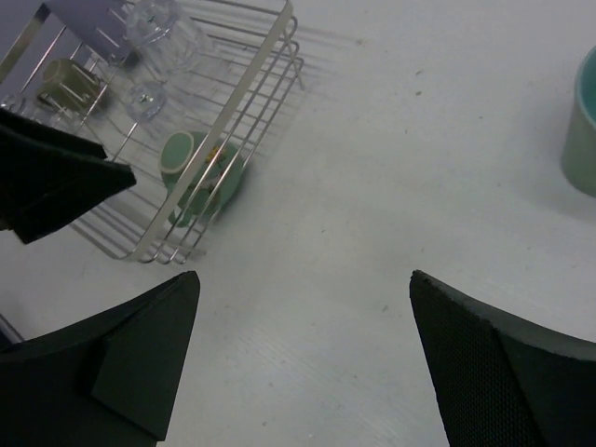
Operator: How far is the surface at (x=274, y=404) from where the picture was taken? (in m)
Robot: About 0.349 metres
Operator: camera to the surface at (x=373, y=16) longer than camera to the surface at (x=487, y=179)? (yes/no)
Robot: Yes
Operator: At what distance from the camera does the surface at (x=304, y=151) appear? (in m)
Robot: About 0.417 metres
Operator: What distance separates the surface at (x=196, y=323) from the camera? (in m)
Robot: About 0.401 metres
